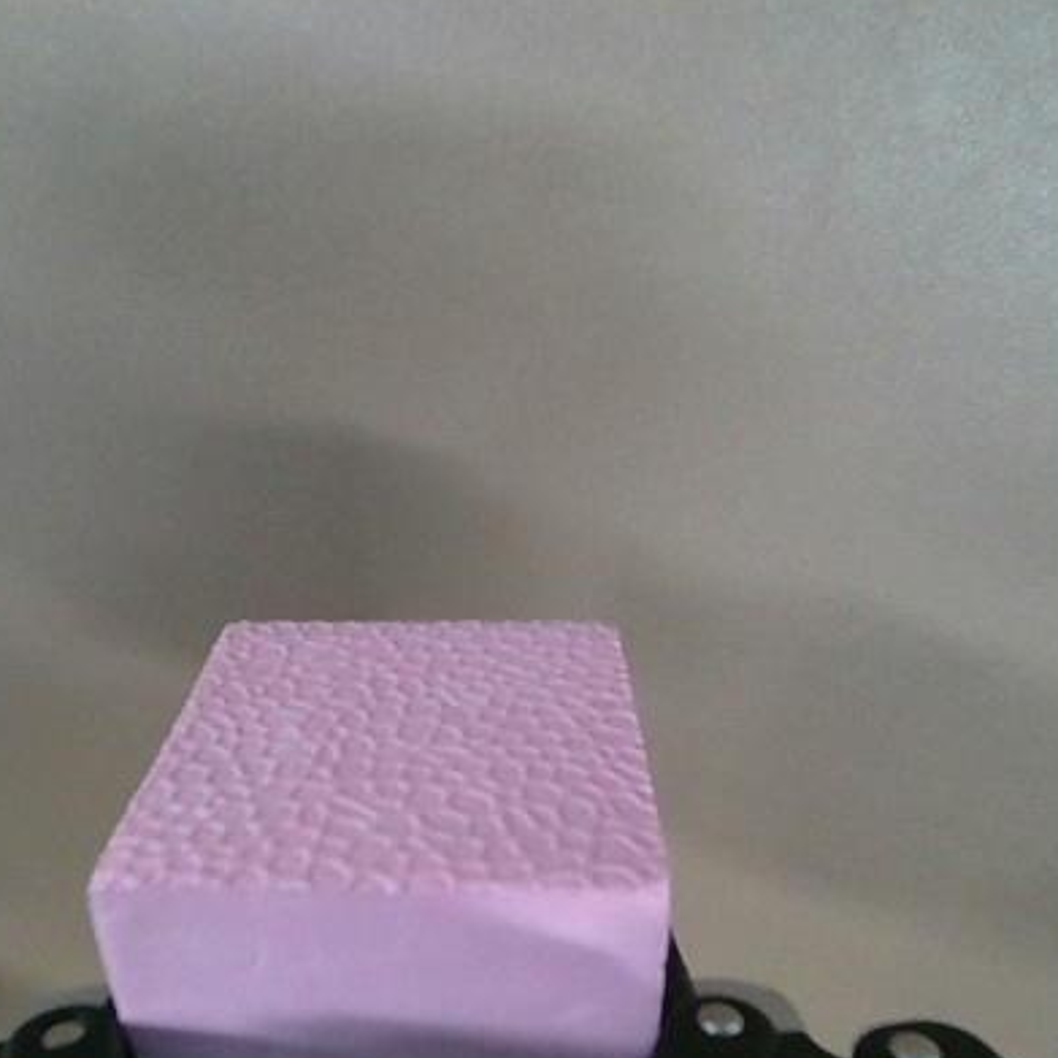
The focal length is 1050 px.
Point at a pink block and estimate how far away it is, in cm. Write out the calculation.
Pixel: (380, 897)
Opposite edges: (90, 902), (667, 902)
Apparent span = 667 − 90 = 577 px
Real span ≈ 5.7 cm
Depth = focal length × real span ÷ apparent span = 1050 × 5.7 ÷ 577 = 10.4 cm
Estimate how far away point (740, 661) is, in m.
0.262
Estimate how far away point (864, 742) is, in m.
0.264
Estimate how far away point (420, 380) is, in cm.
25.1
